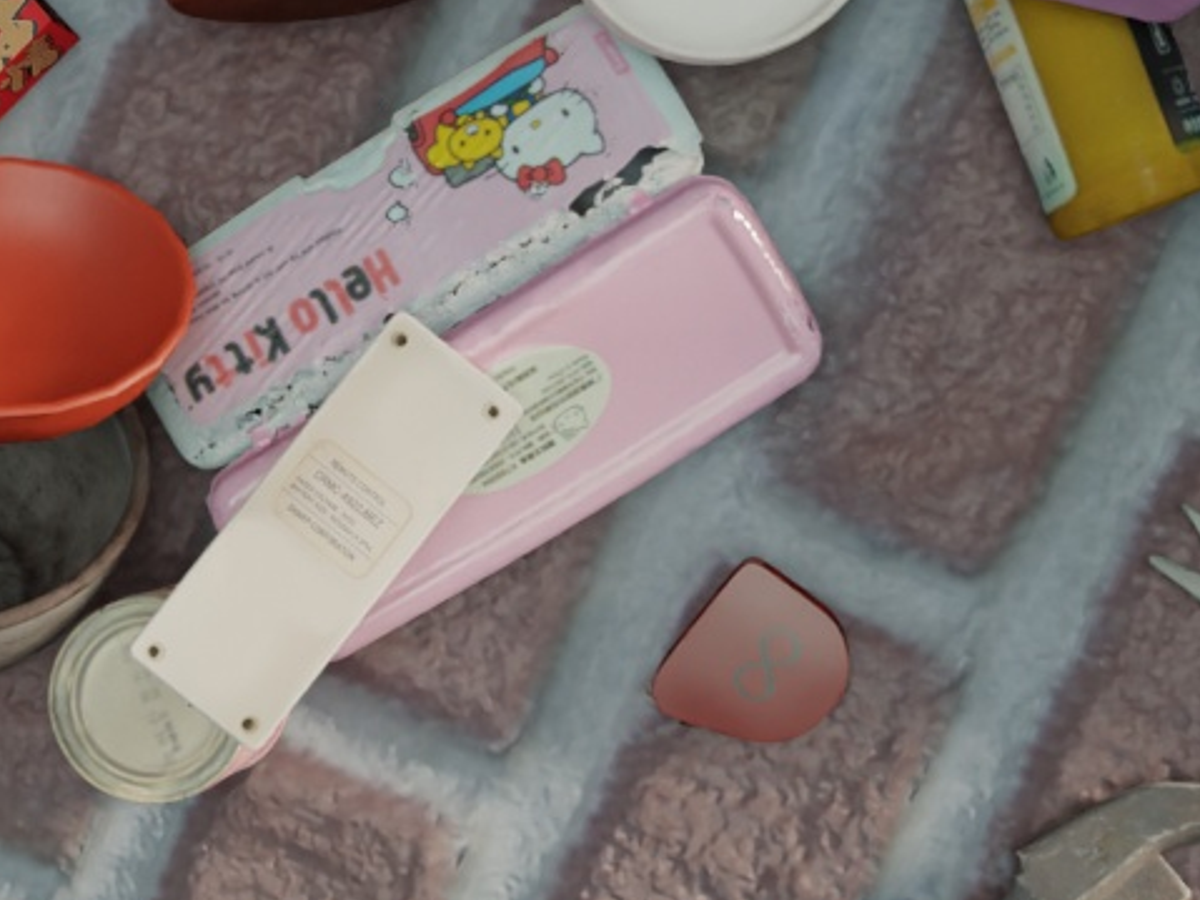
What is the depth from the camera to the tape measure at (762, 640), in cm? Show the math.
Opposite edges: (794, 582), (687, 725)
Real size across the view ~ 5.8 cm
Size in the image = sqrt((794 - 687)**2 + (725 - 582)**2) = 179 px
Focal length ~ 2300 px
Depth = focal length * real size / size in the image = 2300 * 5.8 / 179 = 74.5 cm
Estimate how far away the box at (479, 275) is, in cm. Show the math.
Opposite edges: (210, 514), (731, 185)
Real size across the view ~ 19.9 cm
Size in the image = sqrt((731 - 210)**2 + (514 - 185)**2) = 616 px
Depth = focal length * real size / size in the image = 2300 * 19.9 / 616 = 74.3 cm
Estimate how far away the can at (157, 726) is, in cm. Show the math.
Opposite edges: (77, 623), (200, 794)
Real size across the view ~ 6.9 cm
Size in the image = sqrt((200 - 77)**2 + (794 - 623)**2) = 211 px
Depth = focal length * real size / size in the image = 2300 * 6.9 / 211 = 75.2 cm
